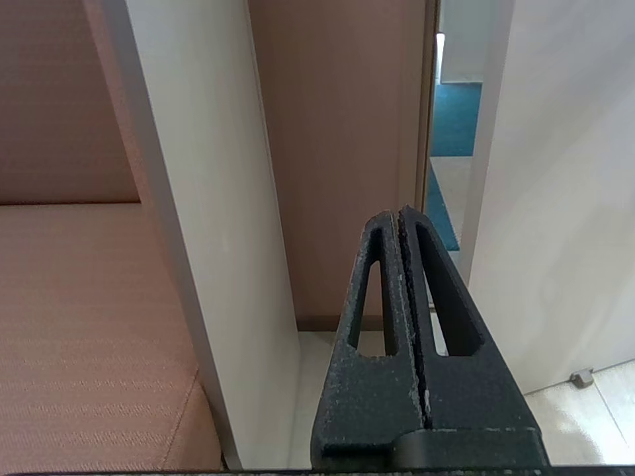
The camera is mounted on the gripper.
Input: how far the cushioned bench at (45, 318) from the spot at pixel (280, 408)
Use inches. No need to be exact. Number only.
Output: 16
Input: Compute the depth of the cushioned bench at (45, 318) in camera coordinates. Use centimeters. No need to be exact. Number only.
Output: 57
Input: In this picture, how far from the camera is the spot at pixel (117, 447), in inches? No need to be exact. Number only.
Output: 16
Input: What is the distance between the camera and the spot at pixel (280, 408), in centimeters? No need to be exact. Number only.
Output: 79
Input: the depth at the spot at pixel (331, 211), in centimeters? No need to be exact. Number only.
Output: 92
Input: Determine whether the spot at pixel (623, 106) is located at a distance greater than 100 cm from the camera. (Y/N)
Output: N
